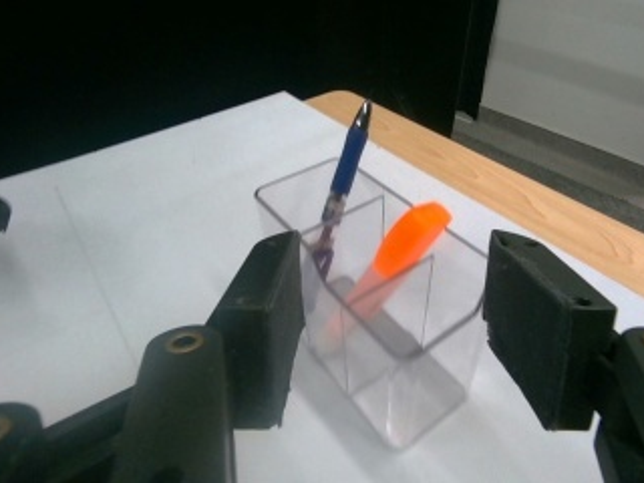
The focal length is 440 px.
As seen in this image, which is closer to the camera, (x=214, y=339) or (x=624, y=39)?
(x=214, y=339)

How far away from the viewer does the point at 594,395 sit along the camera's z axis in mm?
68

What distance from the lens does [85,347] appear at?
0.984ft

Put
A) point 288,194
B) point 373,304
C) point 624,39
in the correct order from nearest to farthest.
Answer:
point 373,304 < point 288,194 < point 624,39

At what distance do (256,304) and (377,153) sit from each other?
0.409 meters

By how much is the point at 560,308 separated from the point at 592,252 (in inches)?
13.53

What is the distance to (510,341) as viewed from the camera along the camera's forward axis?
3.42 inches

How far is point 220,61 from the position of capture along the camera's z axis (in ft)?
3.350

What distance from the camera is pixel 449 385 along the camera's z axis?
21.3cm

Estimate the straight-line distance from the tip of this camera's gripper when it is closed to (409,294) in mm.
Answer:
132

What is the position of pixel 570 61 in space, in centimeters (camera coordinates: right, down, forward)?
(86.8, -62.9, 145.3)

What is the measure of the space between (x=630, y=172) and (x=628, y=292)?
1450 mm

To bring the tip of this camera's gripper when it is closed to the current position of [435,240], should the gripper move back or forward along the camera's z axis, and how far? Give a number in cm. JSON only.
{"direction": "forward", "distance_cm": 10.4}

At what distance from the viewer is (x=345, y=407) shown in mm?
251

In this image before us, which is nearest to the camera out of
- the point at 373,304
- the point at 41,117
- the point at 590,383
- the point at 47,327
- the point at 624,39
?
the point at 590,383

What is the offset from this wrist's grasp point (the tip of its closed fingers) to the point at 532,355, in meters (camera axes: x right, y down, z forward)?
(0.022, 0.015, -0.032)

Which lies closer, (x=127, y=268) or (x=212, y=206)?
(x=127, y=268)

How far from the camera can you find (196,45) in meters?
0.965

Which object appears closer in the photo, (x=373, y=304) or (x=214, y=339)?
(x=214, y=339)

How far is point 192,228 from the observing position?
38.8 centimetres

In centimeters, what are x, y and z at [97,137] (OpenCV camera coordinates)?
(-45.3, -21.1, 92.2)

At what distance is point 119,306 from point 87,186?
18.4cm

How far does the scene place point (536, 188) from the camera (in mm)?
431

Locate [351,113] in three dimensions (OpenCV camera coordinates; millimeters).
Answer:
(40, -171, 583)

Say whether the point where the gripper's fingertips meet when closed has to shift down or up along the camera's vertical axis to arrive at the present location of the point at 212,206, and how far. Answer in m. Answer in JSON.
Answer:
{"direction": "up", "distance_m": 0.039}

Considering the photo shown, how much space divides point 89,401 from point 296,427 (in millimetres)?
126

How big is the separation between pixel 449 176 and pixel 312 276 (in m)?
0.294
